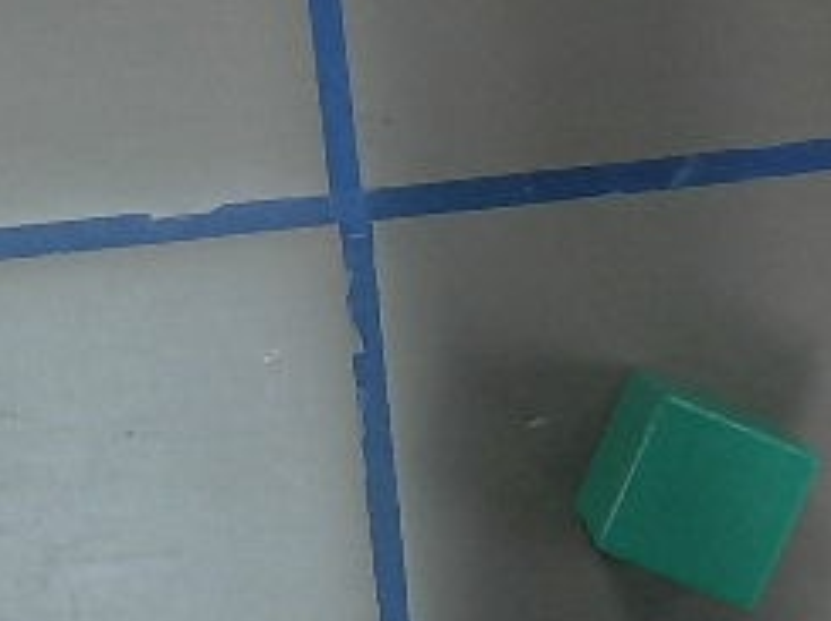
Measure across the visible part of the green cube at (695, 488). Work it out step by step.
True size ≈ 5.1 cm
Opposite edges: (657, 575), (730, 411)
Apparent size = √((730 - 657)² + (575 - 411)²) = 180 px
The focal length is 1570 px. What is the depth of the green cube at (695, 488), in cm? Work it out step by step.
Depth = focal length × true size / apparent size = 1570 × 5.1 / 180 = 44.5 cm
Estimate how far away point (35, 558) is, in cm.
51.1
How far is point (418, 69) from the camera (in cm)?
48.6
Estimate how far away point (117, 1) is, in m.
0.487
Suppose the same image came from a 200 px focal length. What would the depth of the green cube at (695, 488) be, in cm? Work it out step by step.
Depth = focal length × true size / apparent size = 200 × 5.1 / 180 = 5.7 cm
